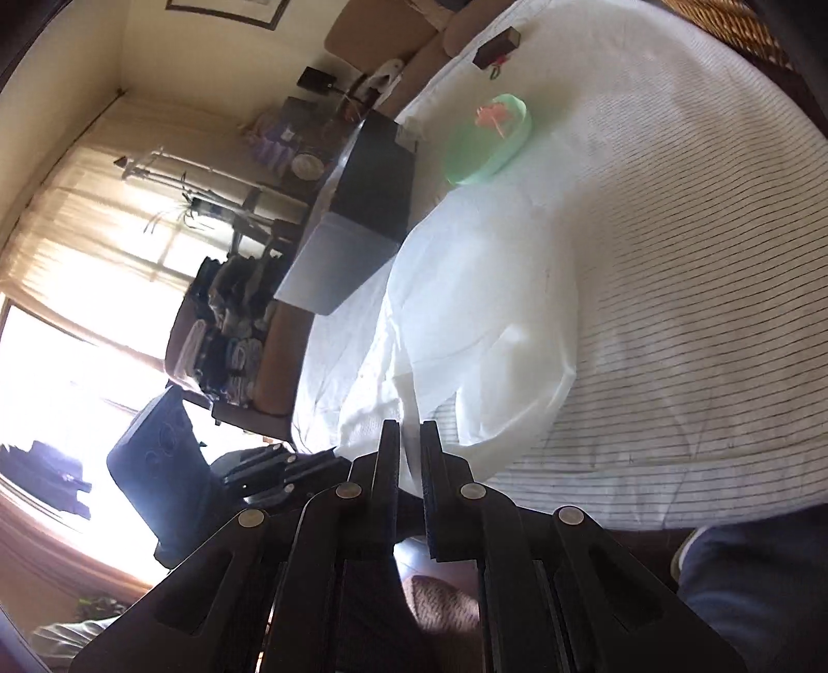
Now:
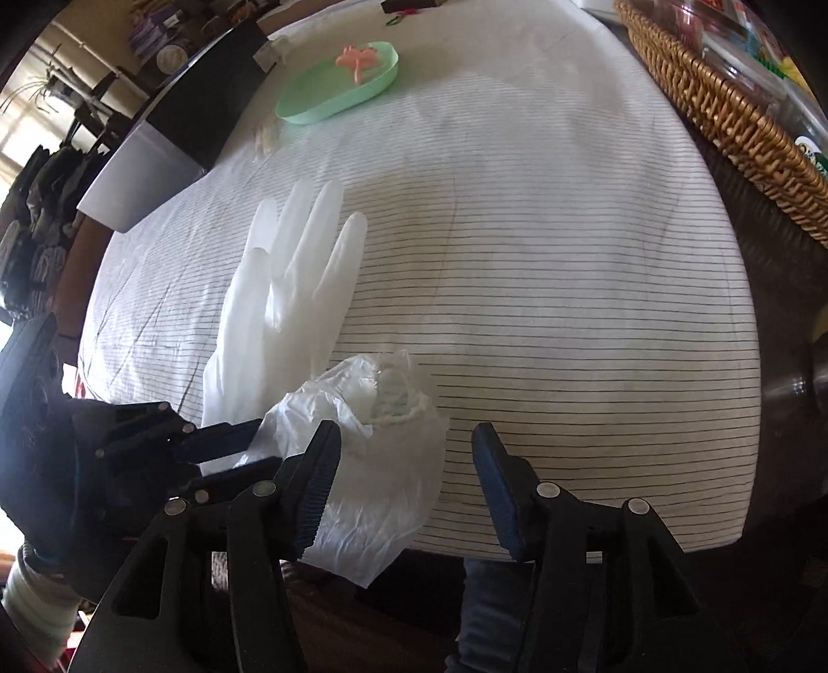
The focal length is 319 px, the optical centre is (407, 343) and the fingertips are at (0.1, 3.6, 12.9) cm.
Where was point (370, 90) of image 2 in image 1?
[519, 139]
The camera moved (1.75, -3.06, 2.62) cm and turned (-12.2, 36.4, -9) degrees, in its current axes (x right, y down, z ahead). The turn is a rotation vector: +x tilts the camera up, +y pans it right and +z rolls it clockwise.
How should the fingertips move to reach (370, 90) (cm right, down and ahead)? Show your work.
Same point in image 1: (519, 139)
Lens distortion: too large to triangulate
Depth by eye ≈ 20.9 cm
Right of the camera ≈ -3.2 cm
Down from the camera ≈ -21.8 cm
Offset = (right, down, depth) - fingertips = (-3.2, -21.8, 20.9) - (0.1, 3.6, 12.9) = (-3.3, -25.4, 8.0) cm
Between the fingers? no
